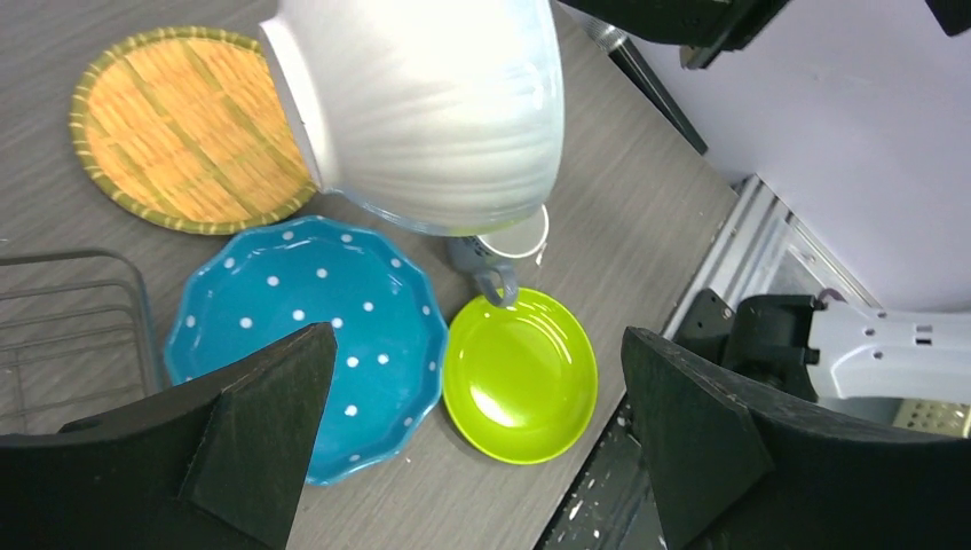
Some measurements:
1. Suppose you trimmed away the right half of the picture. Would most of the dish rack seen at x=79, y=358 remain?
Yes
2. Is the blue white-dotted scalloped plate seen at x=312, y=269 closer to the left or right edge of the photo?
Left
